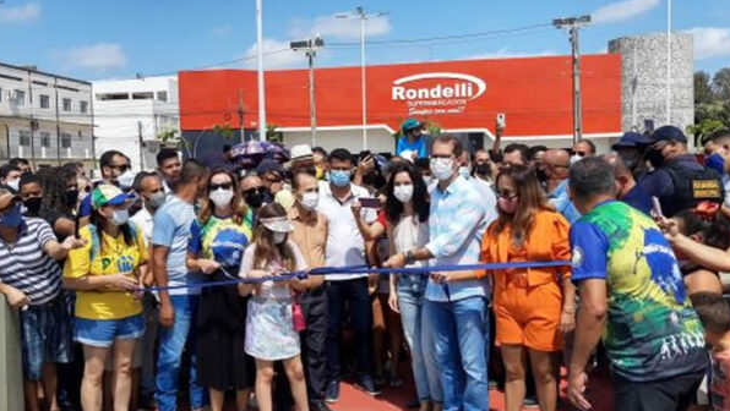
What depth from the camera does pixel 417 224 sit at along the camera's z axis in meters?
4.97

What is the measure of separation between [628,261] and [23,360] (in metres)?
3.79

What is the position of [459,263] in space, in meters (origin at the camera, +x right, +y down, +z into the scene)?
(0.61, 0.38, 4.56)

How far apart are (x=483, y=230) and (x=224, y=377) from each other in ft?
6.56

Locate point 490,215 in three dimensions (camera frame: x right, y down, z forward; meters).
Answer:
(0.84, 0.07, 4.73)

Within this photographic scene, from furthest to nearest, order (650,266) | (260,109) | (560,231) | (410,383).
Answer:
(260,109), (410,383), (560,231), (650,266)

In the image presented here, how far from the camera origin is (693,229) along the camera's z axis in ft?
12.5

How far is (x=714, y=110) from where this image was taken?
3919 cm

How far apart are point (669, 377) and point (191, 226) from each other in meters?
3.08

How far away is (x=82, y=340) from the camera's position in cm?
443

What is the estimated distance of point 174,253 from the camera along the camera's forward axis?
4861mm

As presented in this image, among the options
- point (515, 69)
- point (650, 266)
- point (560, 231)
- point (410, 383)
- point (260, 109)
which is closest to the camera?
point (650, 266)

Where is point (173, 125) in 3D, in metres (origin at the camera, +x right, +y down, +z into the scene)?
(-19.12, -8.00, 69.04)

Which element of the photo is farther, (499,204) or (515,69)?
(515,69)

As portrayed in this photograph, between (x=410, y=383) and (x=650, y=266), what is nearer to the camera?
(x=650, y=266)

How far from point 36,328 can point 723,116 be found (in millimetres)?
40695

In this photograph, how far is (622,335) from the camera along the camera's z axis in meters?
3.13

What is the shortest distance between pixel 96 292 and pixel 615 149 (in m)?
4.26

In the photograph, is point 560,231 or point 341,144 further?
point 341,144

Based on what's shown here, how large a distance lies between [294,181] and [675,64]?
39467 mm

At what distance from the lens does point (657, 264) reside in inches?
121

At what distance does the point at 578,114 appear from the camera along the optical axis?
99.5 feet

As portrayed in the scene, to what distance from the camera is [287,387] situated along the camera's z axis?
5.07m
